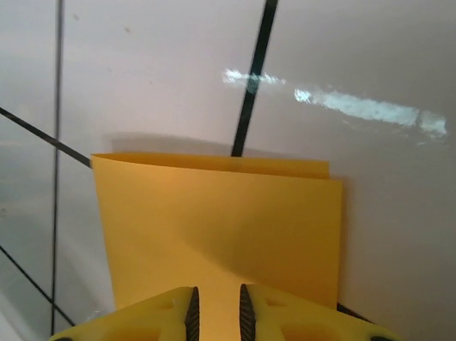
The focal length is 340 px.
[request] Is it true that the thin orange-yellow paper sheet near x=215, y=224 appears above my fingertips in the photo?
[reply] yes
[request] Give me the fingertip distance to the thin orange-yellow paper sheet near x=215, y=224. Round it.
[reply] 2 cm
